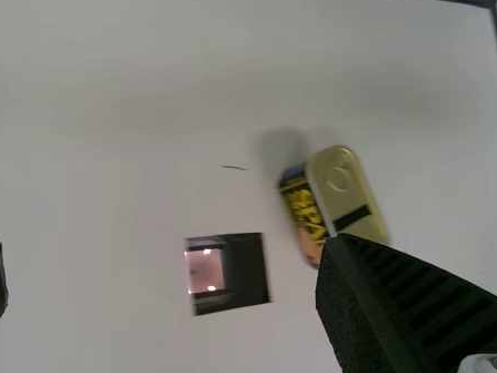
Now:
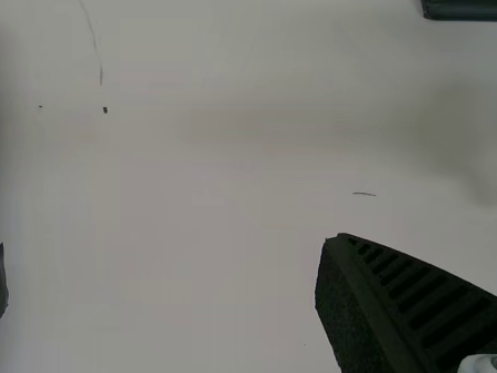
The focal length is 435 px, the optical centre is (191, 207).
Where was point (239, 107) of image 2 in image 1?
[91, 58]
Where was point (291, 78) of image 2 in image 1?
[157, 28]
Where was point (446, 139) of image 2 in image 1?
[321, 113]
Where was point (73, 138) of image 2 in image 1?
out of view
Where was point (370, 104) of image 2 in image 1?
[245, 67]
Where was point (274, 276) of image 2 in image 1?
[126, 267]
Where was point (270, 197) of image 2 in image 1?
[125, 172]
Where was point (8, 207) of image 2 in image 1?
out of view
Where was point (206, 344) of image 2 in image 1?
[38, 354]
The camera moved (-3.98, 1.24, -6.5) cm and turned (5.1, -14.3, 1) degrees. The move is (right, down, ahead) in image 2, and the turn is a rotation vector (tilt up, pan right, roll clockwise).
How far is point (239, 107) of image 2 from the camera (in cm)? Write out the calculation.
Match in image 1: (91, 58)
Lens distortion: small
Without the rotation = (91, 58) rotated by (-5.1, 14.3, -1) degrees = (200, 104)
Shift in x = 200 - 239 = -39 px
Pixels from centre = 200 - 191 = 9 px
Depth = (focal length * move right - pixels from centre * move ahead) / shift = (435 * (-3.98) - 9 * (-6.5)) / (-39) = (-1731.3 - (-58.5)) / (-39) = -1672.8 / (-39) = 42.9 cm
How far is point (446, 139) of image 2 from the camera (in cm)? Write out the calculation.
Match in image 1: (321, 113)
Lens distortion: small
Without the rotation = (321, 113) rotated by (-5.1, 14.3, -1) degrees = (447, 141)
Shift in y = 141 - 139 = 2 px, too small to triangulate
Depth by eye ≈ 44.4 cm
